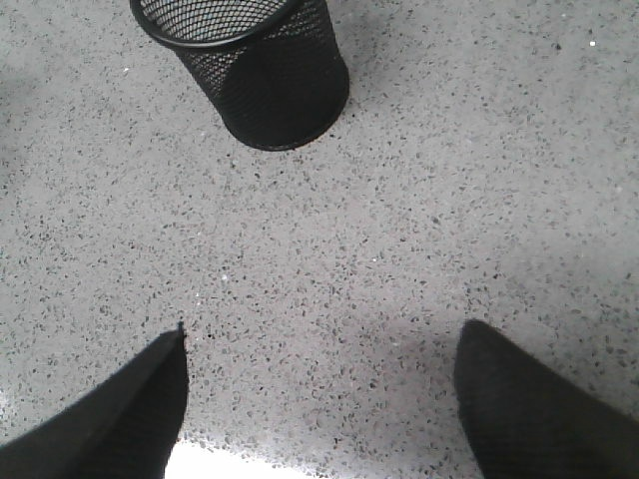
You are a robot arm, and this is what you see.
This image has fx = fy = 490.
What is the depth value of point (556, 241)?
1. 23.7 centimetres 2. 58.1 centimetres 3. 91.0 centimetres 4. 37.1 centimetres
1

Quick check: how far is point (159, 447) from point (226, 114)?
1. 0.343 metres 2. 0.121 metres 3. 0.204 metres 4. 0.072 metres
3

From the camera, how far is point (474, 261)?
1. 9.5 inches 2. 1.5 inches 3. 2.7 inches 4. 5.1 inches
1

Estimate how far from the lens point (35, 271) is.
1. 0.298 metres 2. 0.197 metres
1

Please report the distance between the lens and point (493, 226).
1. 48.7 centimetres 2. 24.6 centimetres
2

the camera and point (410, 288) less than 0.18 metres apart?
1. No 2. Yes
1

